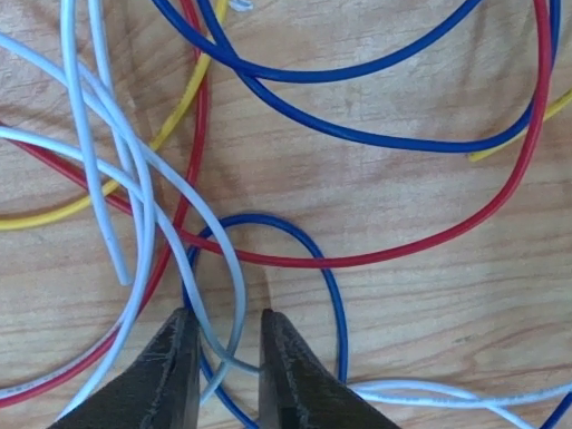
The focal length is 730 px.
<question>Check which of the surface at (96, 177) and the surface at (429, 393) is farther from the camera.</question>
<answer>the surface at (429, 393)</answer>
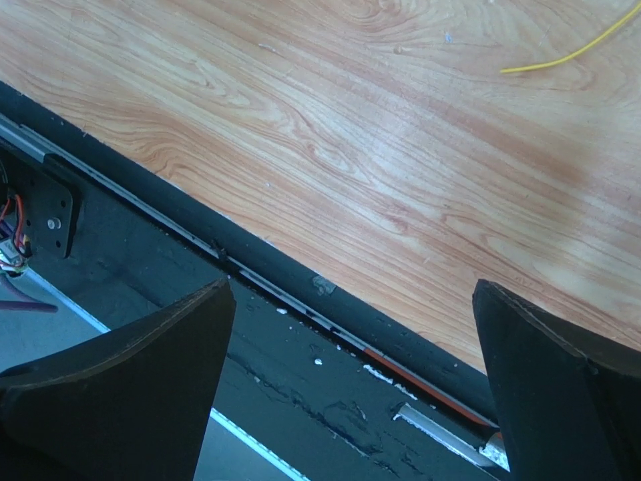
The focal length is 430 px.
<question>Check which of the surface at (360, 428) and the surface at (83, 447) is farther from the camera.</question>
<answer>the surface at (360, 428)</answer>
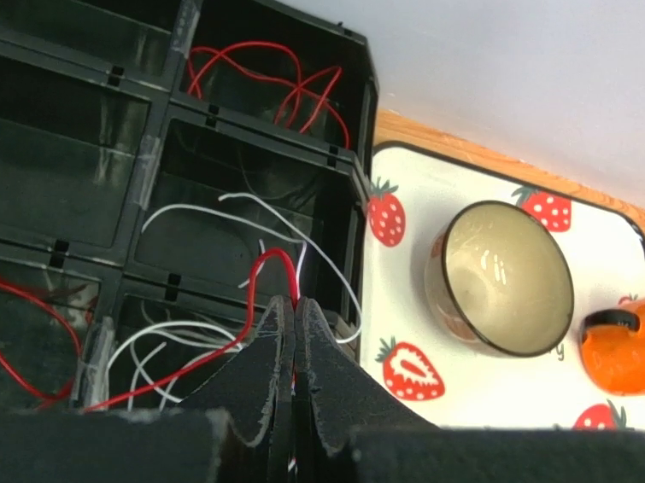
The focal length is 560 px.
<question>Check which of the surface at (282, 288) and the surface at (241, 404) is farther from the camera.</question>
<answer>the surface at (282, 288)</answer>
